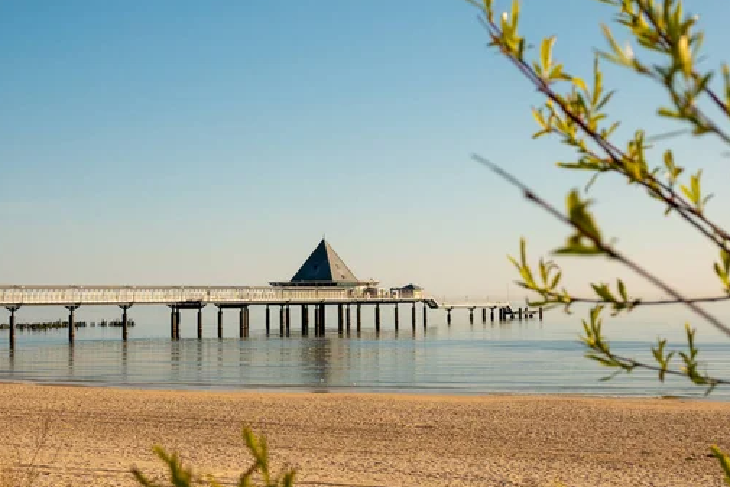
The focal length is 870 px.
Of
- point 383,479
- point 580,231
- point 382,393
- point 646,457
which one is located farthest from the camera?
point 382,393

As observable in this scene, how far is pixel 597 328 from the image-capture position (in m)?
2.23

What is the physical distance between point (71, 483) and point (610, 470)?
7.64m

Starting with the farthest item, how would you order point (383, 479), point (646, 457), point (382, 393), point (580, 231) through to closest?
point (382, 393)
point (646, 457)
point (383, 479)
point (580, 231)

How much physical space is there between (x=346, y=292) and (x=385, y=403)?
161 feet

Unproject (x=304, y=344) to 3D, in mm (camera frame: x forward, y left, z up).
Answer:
(57825, 3997, -6668)

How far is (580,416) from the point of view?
20.0m

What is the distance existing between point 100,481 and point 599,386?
22.0m

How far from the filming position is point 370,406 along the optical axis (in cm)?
2226

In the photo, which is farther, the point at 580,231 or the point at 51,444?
the point at 51,444

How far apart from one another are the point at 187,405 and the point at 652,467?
12622 mm

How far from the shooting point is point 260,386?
3040 centimetres

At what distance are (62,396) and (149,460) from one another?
1214 centimetres

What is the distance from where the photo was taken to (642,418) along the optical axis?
19696mm

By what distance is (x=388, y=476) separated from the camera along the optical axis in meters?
12.3

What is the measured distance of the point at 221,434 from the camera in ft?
55.4

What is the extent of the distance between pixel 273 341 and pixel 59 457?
158 ft

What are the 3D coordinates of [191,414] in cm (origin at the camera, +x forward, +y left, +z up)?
(2047, 403, -397)

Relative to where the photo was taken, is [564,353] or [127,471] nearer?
[127,471]

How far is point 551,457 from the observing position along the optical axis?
1443 centimetres

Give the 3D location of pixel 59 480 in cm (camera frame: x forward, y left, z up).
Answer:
(1121, 387, -301)

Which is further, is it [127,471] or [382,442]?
[382,442]

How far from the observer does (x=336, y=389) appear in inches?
1141
